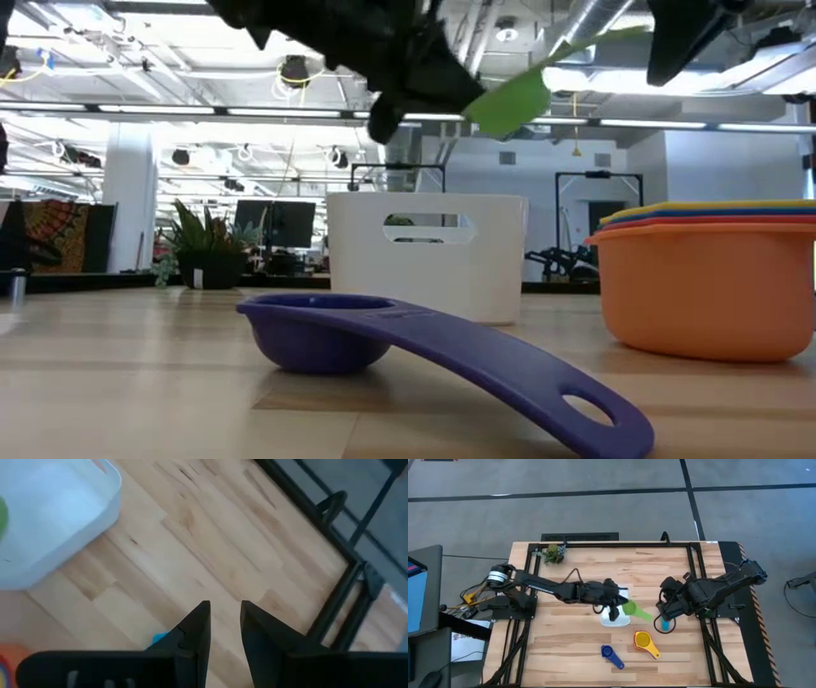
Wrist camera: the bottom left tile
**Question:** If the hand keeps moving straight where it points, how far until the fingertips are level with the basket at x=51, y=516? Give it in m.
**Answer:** 0.208 metres

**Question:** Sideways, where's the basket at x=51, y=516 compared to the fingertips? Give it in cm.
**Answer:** 23.1 centimetres left

